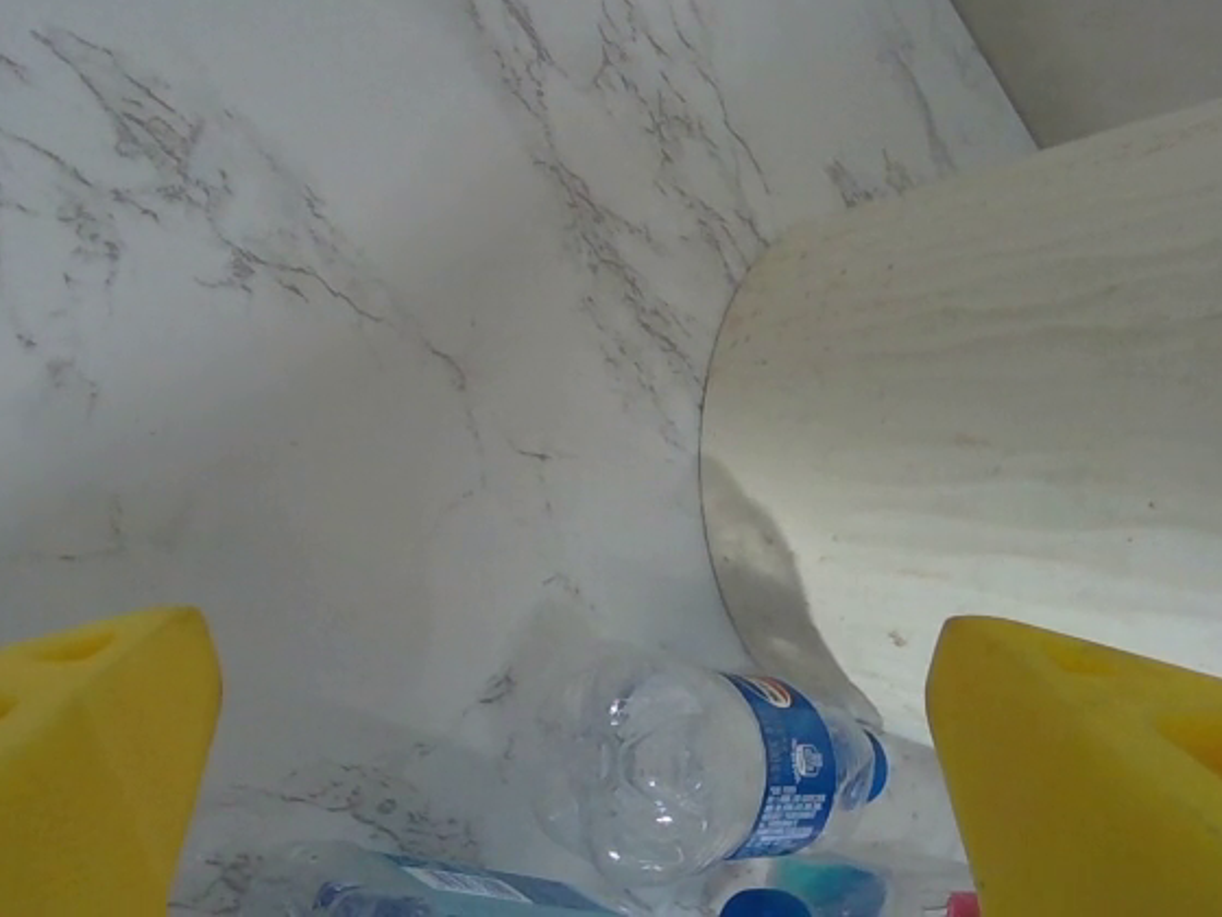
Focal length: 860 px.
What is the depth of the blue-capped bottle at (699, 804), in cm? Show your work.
Real span ≈ 5.4 cm
Endpoints: (685, 875), (725, 676)
Span in the image = √((725 - 685)² + (875 - 676)²) = 203 px
Depth = focal length · real span / span in the image = 860 · 5.4 / 203 = 22.9 cm
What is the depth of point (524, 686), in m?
0.262
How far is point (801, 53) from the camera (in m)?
0.379
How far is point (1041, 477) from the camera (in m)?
0.220
